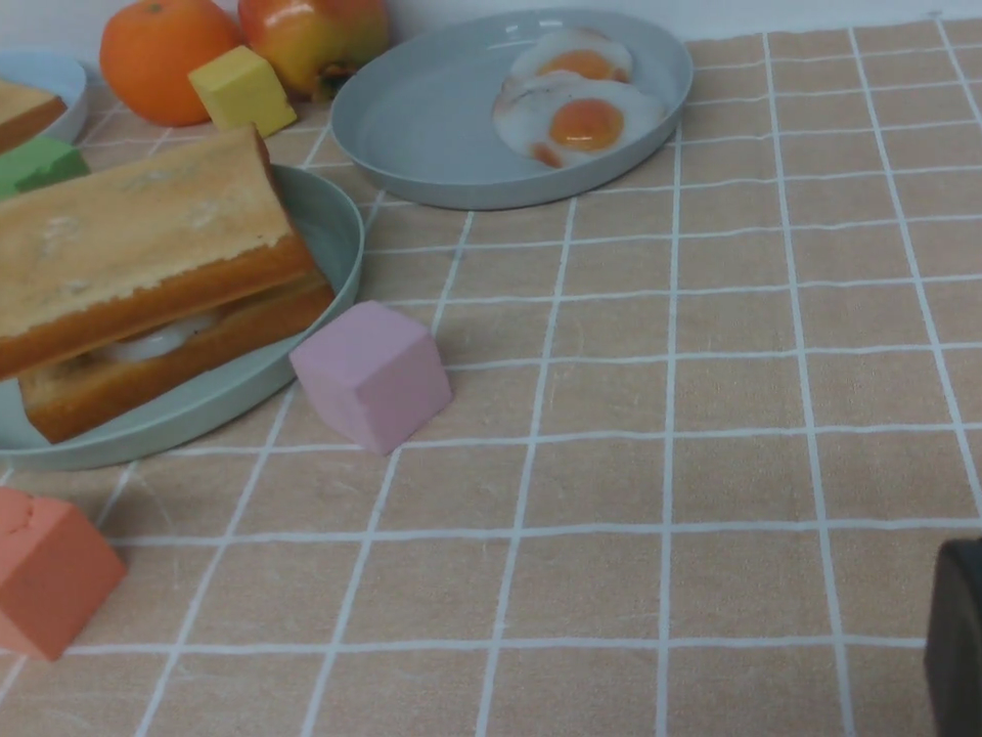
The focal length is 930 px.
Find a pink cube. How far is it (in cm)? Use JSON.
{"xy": [368, 366], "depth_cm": 30.7}
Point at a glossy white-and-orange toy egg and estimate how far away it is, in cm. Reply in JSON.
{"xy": [569, 119], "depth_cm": 46.2}
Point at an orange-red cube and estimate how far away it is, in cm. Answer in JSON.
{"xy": [37, 564], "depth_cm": 26.9}
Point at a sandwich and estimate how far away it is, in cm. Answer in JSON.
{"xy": [150, 274], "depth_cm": 33.6}
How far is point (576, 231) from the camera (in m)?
0.417
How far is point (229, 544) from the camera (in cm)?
30.6
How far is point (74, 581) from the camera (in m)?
0.282
